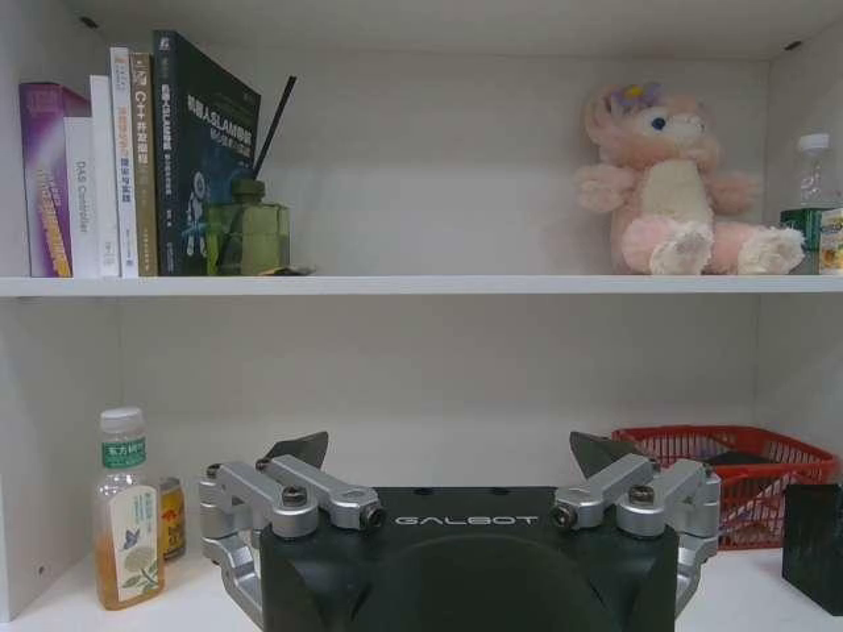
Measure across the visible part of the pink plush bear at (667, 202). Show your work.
Physical size ≈ 18.9 cm
Edge pixels: (611, 247), (718, 163)
Apparent size = √((718 - 611)² + (247 - 163)²) = 136 px
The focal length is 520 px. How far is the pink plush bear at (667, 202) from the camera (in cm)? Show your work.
Depth = focal length · physical size / apparent size = 520 · 18.9 / 136 = 72.3 cm
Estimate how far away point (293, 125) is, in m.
0.738
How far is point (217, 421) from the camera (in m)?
0.763
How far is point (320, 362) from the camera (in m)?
0.767
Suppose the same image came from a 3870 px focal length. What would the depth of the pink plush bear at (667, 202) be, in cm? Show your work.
Depth = focal length · physical size / apparent size = 3870 · 18.9 / 136 = 537.8 cm
